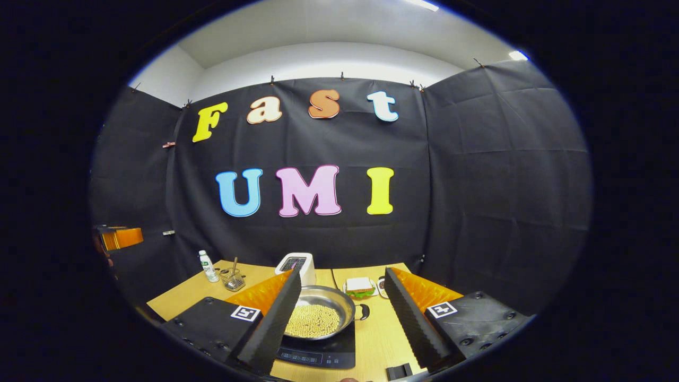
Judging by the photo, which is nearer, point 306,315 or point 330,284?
point 306,315

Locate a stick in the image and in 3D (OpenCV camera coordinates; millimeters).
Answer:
(235, 264), at (-506, 379, 638)

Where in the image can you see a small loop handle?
[365, 312]

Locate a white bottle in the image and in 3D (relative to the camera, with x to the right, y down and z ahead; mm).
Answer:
[208,265], at (-640, 386, 568)

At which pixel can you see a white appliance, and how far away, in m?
(297, 263), 0.647 m

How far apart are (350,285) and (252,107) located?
1.31 metres

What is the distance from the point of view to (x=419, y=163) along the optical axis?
3.426ft

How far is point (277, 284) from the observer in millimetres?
109

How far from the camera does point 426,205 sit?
1.05 m

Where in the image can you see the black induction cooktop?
[324,354]

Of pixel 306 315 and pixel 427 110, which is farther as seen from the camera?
pixel 427 110

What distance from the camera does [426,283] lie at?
0.10 metres

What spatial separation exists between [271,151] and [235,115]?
1.507ft

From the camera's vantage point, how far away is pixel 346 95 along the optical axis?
39.72 inches

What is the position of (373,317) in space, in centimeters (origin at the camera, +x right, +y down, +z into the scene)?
(10.9, 47.2, 42.7)

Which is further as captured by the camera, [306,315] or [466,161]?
[466,161]

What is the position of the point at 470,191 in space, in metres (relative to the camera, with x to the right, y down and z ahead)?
(0.714, -0.019, 0.740)

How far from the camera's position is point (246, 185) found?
92.0cm

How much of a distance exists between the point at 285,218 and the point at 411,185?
31.98 inches

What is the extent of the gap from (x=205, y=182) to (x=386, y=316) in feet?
4.18

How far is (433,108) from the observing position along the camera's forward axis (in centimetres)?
96.6

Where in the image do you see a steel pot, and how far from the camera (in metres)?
(318, 313), 0.416 metres

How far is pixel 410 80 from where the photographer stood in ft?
3.68
